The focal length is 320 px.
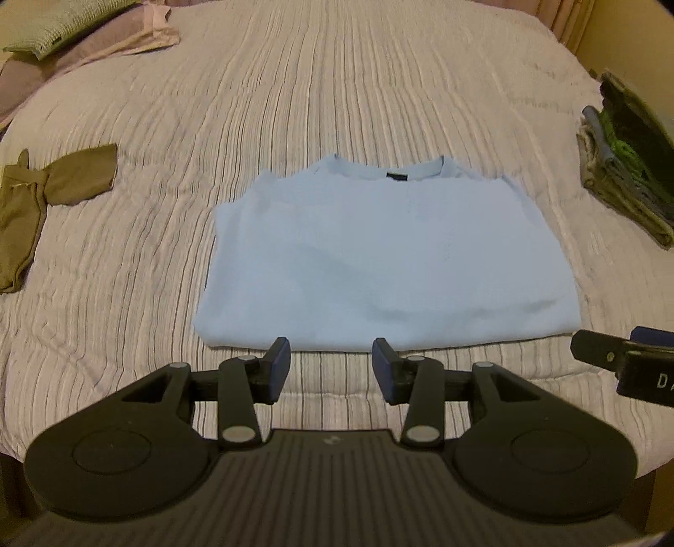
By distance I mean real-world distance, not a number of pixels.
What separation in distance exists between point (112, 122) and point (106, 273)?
0.317 metres

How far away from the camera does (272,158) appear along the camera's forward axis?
0.404 meters

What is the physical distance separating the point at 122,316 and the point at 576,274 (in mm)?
578

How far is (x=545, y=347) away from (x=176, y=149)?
0.571 meters

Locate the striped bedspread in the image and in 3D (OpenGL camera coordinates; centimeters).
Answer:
(295, 84), at (-6.1, 33.5, -48.0)

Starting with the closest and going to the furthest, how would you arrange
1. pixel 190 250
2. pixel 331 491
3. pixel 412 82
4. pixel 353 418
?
1. pixel 331 491
2. pixel 353 418
3. pixel 190 250
4. pixel 412 82

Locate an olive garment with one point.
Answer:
[38,198]

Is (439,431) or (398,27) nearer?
(439,431)

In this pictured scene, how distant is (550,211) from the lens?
368 millimetres

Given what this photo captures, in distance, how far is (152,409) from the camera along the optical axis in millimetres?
65

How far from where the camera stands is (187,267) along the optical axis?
1.113 ft

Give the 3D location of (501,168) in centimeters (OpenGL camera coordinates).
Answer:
(25.2, 15.9, -40.0)

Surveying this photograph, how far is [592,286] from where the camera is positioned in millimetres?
325

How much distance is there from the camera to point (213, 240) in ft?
1.160

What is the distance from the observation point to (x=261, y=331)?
0.977ft

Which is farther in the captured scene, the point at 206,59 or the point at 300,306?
the point at 206,59

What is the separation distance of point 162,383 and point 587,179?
2.069 ft

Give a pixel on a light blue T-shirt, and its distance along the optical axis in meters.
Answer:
(388, 257), 0.337 meters

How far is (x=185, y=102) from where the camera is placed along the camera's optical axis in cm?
47.2

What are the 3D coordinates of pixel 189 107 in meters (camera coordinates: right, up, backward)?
(-0.250, 0.298, -0.464)
